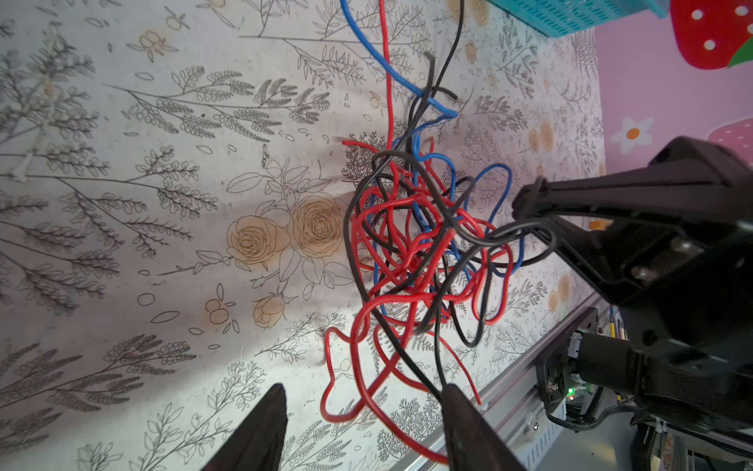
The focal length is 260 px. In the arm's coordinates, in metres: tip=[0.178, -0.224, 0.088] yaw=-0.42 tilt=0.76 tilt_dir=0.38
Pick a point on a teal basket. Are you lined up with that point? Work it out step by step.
Teal basket: at (558, 18)
Going straight down, the gripper lands at: (289, 343)
Offset right in the image ~ 0.306 m
Offset up in the image ~ 0.315 m
Image right, in the arm's axes = (cos(yaw), sin(yaw)) = (cos(-0.42), sin(-0.42)) = (0.913, -0.408)
Image up, in the arm's axes = (-sin(yaw), cos(yaw)) = (0.408, 0.913)
Move = offset right * image right + offset up * image up = 0.306 * (0.913, -0.408) + 0.315 * (0.408, 0.913) = (0.408, 0.163) m
Target = tip + move = (0.178, -0.224) + (0.408, 0.163) = (0.586, -0.061) m
Length of the move = sqrt(0.408**2 + 0.163**2) = 0.439 m
Lined up (within 0.02 m)? 0.439 >= 0.02, so no
